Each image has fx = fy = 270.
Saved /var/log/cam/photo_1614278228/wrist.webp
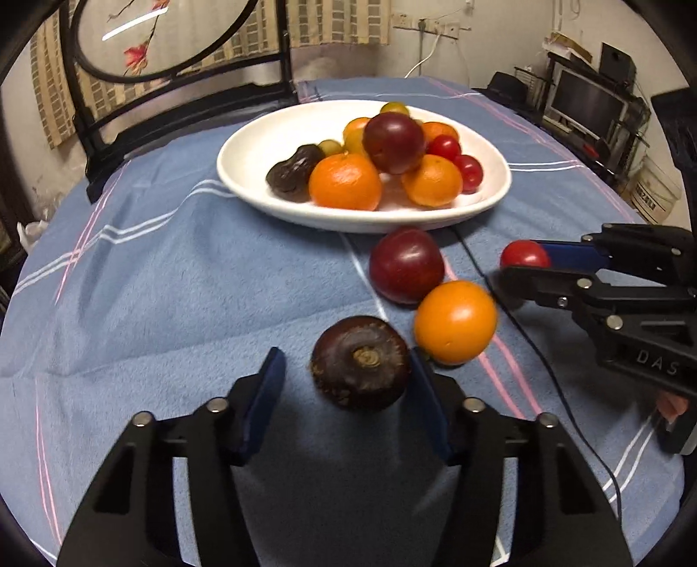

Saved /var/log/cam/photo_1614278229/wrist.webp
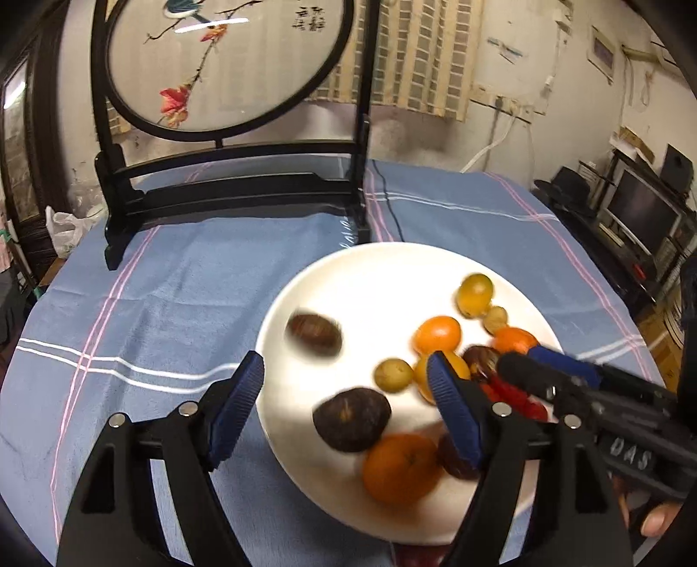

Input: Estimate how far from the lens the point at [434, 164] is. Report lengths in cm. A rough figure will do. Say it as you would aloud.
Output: Ninety-six centimetres
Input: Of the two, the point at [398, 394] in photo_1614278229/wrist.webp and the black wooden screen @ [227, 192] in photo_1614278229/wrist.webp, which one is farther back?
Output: The black wooden screen @ [227, 192] in photo_1614278229/wrist.webp
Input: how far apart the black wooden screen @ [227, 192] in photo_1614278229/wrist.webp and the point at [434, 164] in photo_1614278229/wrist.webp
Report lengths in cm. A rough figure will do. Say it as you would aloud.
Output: Ninety-two centimetres
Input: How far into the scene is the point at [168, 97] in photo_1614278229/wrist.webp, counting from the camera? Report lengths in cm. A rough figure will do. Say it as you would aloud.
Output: Nineteen centimetres
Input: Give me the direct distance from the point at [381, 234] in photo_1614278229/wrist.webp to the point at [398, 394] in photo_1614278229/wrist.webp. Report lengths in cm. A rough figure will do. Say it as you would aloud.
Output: Twenty-one centimetres
